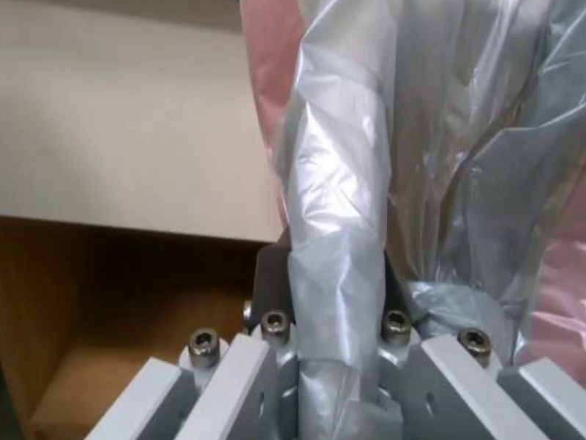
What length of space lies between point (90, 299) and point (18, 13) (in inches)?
14.99

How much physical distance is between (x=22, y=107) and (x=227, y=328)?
35.6 cm

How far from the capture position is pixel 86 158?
0.881ft

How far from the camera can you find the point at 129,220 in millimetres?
291

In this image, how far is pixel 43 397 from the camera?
43.0 centimetres

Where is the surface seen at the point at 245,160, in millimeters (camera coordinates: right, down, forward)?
(-37, -34, 277)

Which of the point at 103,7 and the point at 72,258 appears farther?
the point at 72,258

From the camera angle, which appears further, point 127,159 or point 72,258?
point 72,258

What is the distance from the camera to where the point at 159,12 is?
9.04 inches

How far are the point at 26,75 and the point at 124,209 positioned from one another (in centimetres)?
9.5

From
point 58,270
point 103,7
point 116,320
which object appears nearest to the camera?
point 103,7

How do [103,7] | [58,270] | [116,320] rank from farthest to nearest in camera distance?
[116,320] > [58,270] > [103,7]

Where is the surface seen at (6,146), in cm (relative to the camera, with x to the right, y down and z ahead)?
(-21.7, -4.2, 26.2)

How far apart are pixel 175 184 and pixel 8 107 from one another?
12.2cm

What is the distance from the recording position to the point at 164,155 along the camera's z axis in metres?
0.27

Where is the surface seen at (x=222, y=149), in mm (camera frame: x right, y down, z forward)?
(-54, -40, 272)

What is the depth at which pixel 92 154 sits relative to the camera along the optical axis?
10.51 inches

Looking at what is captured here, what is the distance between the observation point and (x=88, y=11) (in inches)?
8.96

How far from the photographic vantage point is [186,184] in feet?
0.92

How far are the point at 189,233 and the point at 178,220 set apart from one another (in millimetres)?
13

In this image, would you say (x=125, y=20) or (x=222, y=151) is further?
(x=222, y=151)

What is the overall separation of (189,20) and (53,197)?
0.16m

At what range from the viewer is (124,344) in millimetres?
494
